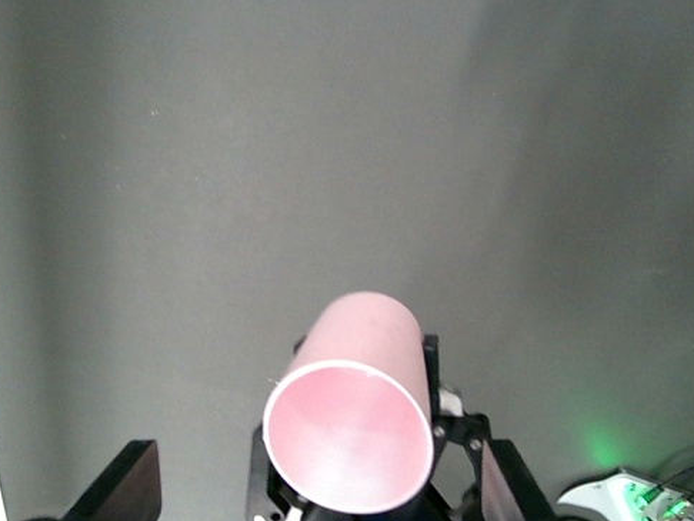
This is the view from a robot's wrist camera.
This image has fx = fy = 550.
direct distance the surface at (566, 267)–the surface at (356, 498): 50.5 cm
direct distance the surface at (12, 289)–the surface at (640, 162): 76.7 cm
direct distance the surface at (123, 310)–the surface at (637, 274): 64.4 cm
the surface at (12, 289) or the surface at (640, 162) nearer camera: the surface at (640, 162)
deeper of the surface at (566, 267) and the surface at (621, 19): the surface at (566, 267)
